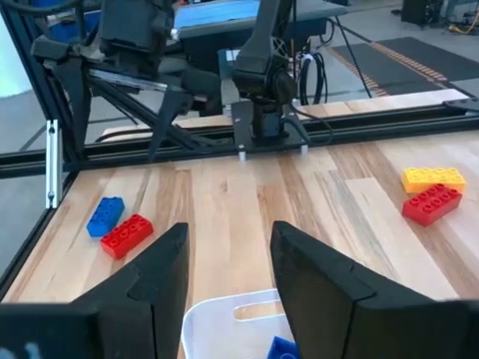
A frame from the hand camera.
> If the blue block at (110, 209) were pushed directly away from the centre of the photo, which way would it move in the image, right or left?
left
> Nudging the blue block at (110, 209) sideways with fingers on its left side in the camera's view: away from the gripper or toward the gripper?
toward the gripper
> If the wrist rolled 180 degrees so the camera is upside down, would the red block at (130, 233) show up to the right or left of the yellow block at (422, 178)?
right
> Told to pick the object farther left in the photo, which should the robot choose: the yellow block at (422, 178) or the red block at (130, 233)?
the red block
